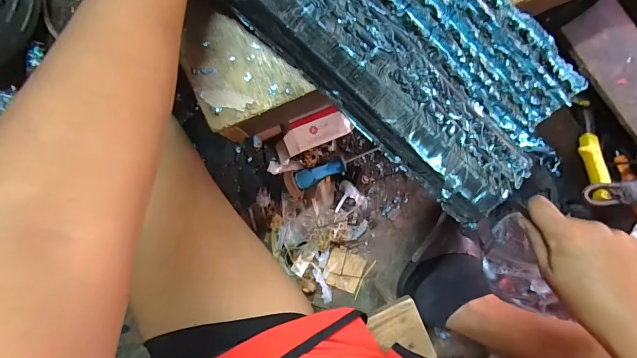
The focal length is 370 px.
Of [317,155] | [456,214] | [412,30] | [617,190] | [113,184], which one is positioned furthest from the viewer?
[317,155]

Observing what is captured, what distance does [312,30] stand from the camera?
1.024 feet

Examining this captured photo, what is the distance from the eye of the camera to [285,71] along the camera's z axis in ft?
1.12

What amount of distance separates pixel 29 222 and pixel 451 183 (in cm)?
32.0

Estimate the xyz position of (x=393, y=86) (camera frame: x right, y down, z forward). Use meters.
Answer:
(0.067, -0.084, 0.328)

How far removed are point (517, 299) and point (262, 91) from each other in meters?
0.53

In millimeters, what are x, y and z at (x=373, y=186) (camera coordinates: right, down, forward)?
(100, 14, 668)

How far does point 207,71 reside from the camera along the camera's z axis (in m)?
0.34

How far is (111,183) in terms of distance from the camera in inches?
7.31

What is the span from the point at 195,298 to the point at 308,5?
308 mm

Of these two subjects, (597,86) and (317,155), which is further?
(317,155)

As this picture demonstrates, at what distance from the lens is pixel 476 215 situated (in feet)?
1.20

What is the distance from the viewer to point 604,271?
0.29 m

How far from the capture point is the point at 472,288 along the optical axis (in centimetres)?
55.4

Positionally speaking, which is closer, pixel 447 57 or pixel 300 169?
pixel 447 57

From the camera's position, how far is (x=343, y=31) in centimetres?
31.6

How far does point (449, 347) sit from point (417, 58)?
1.850ft

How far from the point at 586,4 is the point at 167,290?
0.65m

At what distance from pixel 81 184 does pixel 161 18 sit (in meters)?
0.11

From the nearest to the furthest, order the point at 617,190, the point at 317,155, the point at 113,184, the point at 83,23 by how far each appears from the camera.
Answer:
1. the point at 113,184
2. the point at 83,23
3. the point at 617,190
4. the point at 317,155

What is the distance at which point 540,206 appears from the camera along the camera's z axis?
33.7 centimetres

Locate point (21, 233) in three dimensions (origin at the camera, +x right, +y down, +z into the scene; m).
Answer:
(-0.124, 0.023, 0.154)

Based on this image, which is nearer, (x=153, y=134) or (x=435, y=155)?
(x=153, y=134)
